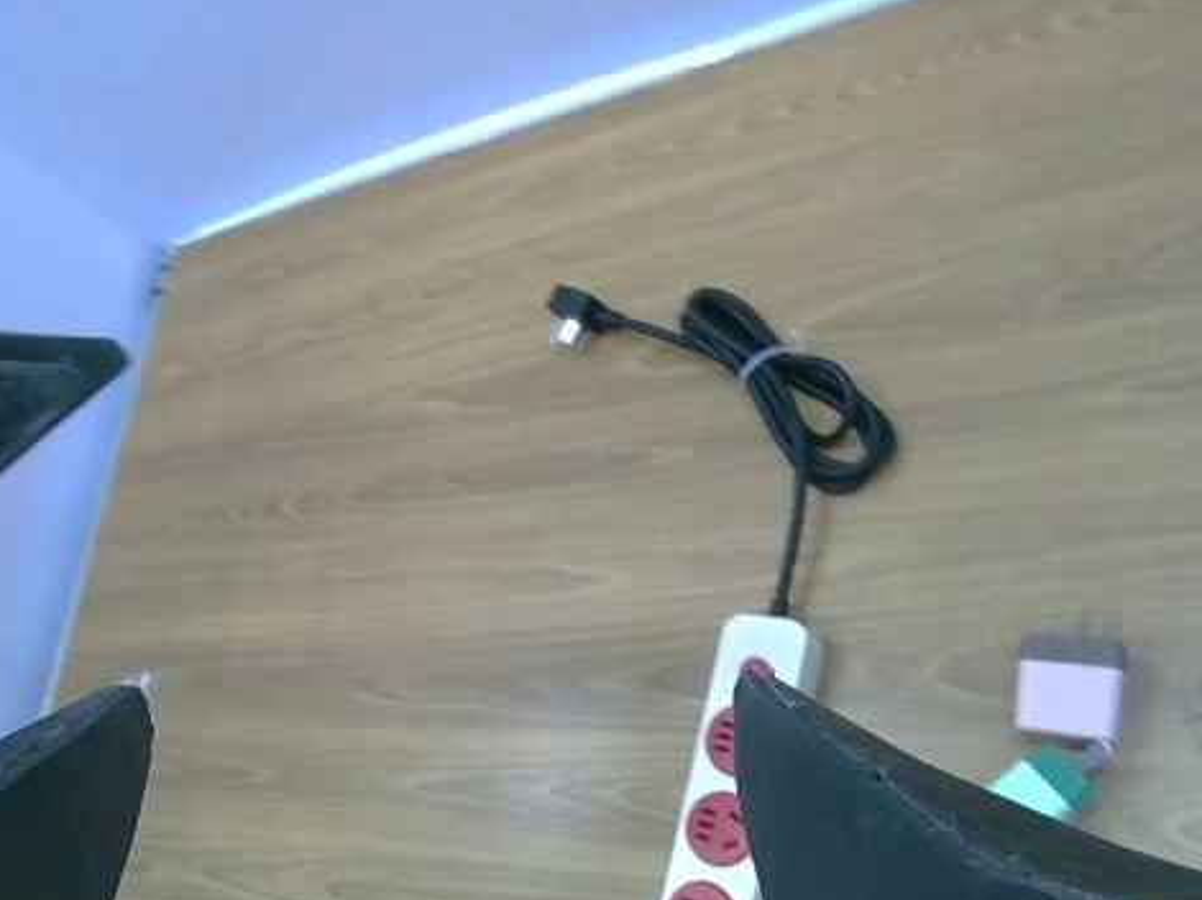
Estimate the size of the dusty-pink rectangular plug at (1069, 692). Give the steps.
True span: about 4.7 cm
Edge pixels: (1065, 738), (1076, 634)
Apparent span = sqrt((1076 - 1065)^2 + (738 - 634)^2) = 105 px
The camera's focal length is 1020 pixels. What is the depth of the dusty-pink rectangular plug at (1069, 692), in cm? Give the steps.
Distance from the camera = focal length * true span / apparent span = 1020 * 4.7 / 105 = 45.7 cm
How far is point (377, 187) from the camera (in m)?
0.872
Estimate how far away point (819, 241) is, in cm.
61.1
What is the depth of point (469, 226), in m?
0.790
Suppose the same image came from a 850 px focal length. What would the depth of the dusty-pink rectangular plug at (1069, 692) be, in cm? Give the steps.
Distance from the camera = focal length * true span / apparent span = 850 * 4.7 / 105 = 38.0 cm
